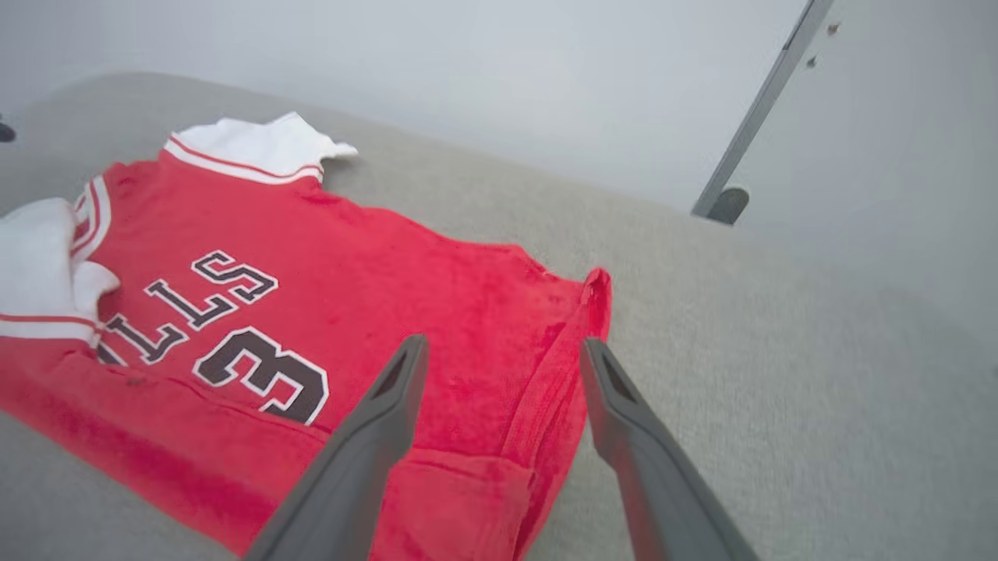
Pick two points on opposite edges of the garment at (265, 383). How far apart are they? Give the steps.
Physical size ≈ 22.1 cm
Edge pixels: (192, 527), (356, 205)
Apparent size = √((356 − 192)² + (527 − 205)²) = 361 px
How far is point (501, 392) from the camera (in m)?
0.224
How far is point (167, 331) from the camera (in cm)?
23.1
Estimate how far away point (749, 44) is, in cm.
42.8
